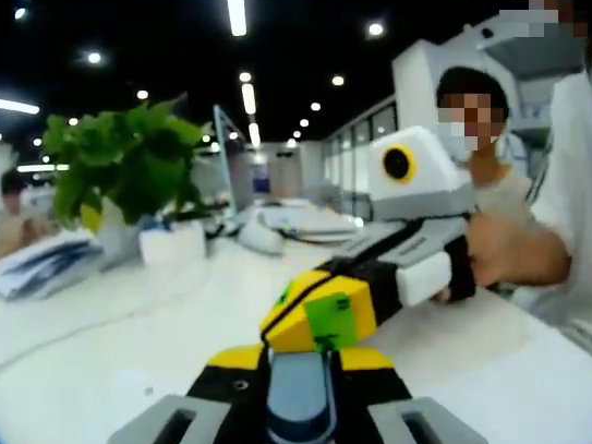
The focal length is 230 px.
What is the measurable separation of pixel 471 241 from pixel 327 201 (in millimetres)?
5915

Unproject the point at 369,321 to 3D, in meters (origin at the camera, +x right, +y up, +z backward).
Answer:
(0.033, -0.044, -0.094)

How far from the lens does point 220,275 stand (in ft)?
0.864

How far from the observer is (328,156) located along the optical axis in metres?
6.022

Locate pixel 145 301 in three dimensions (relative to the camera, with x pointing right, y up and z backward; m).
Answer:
(-0.152, -0.076, -0.188)

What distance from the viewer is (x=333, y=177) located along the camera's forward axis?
5.894 metres

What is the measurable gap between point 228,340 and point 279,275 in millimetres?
124

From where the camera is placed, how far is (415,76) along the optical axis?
212.8 cm

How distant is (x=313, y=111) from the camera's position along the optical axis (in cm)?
506.0

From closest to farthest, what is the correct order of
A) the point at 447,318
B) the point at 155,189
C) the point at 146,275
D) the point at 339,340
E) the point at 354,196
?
the point at 339,340 < the point at 447,318 < the point at 146,275 < the point at 155,189 < the point at 354,196

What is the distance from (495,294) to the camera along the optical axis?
0.544 feet

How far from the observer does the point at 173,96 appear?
350.1 cm

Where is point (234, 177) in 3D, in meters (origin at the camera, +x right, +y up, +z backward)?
(-0.132, 0.097, -0.486)

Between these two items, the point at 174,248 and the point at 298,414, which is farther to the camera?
the point at 174,248

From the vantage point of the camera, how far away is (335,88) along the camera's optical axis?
3.915 metres

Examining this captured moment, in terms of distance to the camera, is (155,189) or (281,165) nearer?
(155,189)

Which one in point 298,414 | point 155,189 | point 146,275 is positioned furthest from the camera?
point 155,189

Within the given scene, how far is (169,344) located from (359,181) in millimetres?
4939

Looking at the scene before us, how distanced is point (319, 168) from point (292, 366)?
20.728ft

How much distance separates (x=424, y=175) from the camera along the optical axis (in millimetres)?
135

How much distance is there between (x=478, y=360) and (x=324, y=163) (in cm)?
634.9

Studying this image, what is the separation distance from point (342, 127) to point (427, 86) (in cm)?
332.7

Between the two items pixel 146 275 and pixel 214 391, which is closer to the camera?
pixel 214 391
